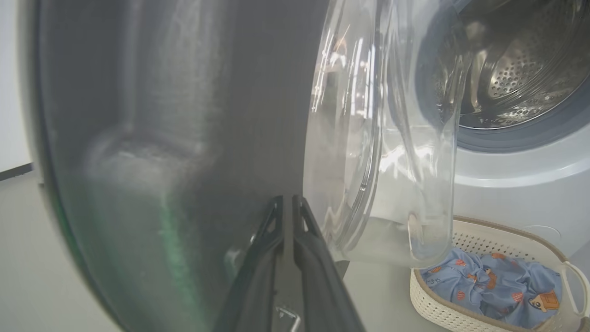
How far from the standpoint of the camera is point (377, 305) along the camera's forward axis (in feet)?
1.678

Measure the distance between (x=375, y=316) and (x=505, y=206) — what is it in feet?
1.250

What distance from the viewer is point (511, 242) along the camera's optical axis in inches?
19.54

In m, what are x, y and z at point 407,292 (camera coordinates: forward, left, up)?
(0.528, -0.266, -0.310)

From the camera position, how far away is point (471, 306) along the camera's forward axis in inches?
16.38

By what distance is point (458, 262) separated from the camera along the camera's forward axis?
473 millimetres

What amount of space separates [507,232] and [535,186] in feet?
0.399

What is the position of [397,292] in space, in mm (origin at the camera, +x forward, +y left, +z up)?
(529, -243, -310)

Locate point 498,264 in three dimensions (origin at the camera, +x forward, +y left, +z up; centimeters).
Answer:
(47.7, -44.6, -22.7)

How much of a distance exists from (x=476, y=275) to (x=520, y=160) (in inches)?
9.82

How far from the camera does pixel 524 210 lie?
48.4cm

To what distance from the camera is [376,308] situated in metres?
0.506

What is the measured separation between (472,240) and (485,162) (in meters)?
0.201

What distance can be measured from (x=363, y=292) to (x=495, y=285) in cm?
27.0

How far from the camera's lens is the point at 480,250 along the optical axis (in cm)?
53.7

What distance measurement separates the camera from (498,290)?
43.9cm

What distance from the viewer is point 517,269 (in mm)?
436
